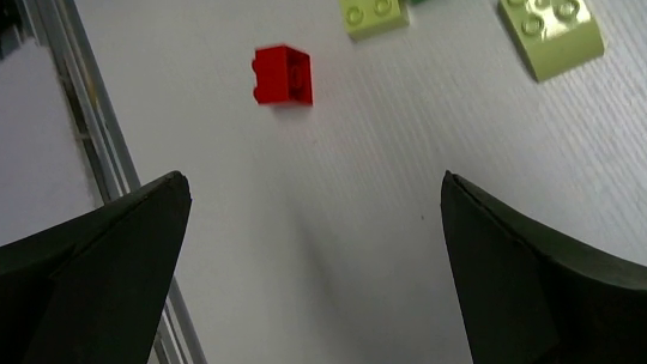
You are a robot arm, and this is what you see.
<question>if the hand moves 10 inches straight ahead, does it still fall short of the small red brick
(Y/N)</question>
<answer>N</answer>
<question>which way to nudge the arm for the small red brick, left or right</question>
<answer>Confirmed: left.</answer>
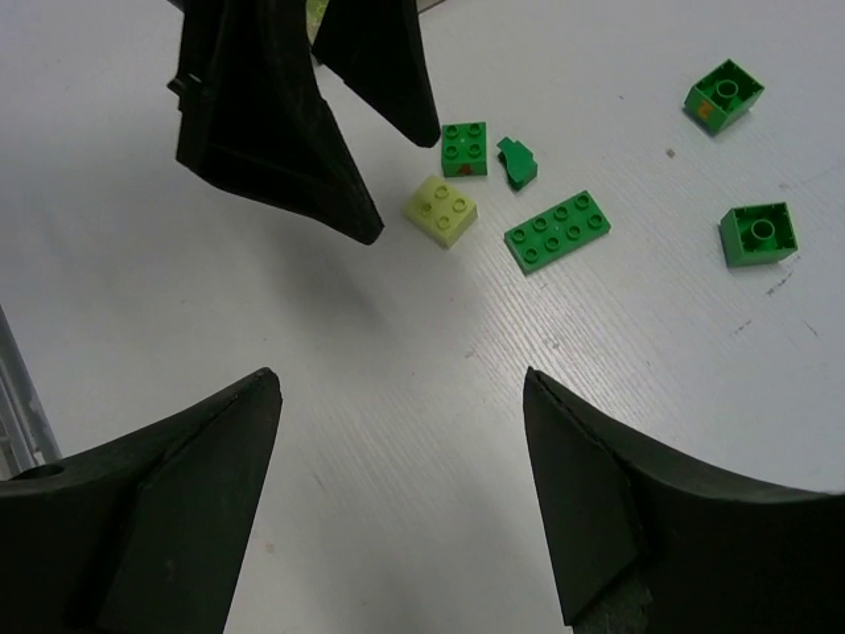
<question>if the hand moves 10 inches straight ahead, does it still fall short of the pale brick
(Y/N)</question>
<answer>N</answer>
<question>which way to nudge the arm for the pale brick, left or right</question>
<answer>Confirmed: right.</answer>
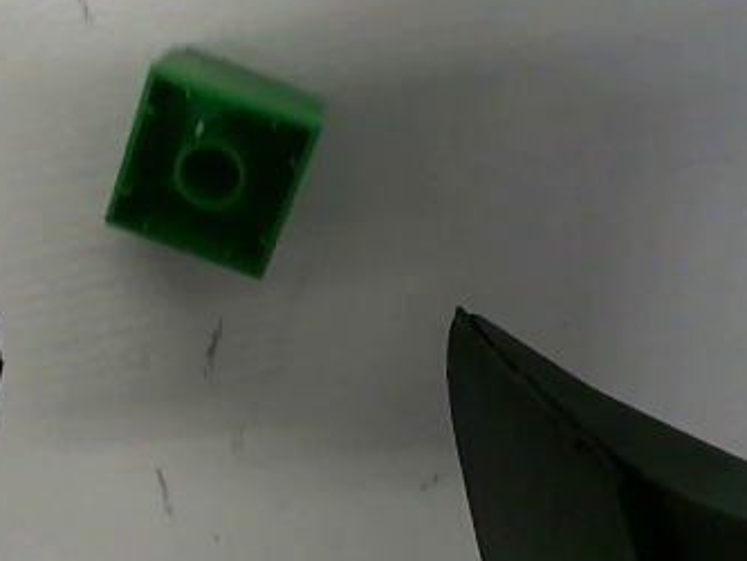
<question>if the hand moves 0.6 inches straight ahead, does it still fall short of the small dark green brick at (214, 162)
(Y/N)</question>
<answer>Y</answer>
